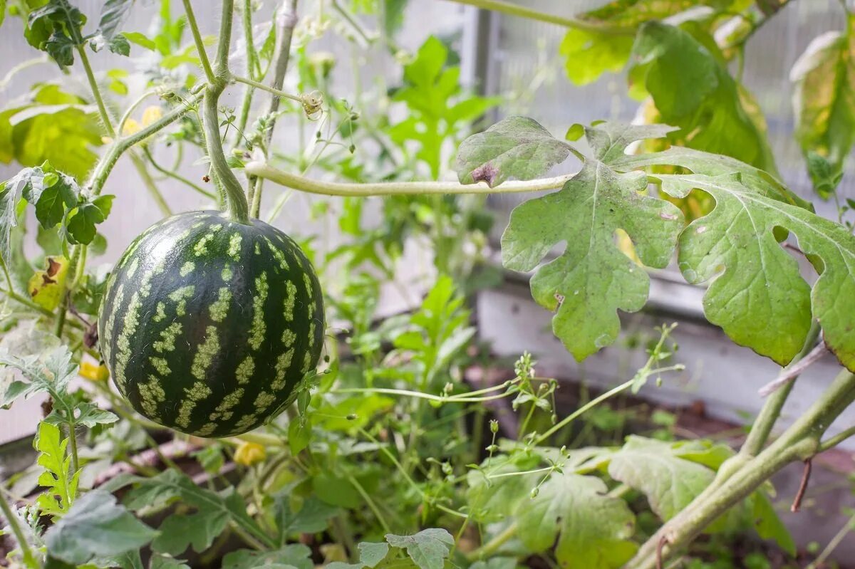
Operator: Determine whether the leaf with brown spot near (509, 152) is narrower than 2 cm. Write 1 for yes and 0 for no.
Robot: 0
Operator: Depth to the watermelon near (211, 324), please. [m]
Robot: 0.652 m
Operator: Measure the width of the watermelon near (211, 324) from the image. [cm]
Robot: 15.4 cm
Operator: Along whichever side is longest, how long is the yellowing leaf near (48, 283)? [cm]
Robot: 4.4 cm
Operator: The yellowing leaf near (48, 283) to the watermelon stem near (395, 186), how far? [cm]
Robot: 29.5 cm
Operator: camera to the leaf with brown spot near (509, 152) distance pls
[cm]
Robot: 69.3 cm
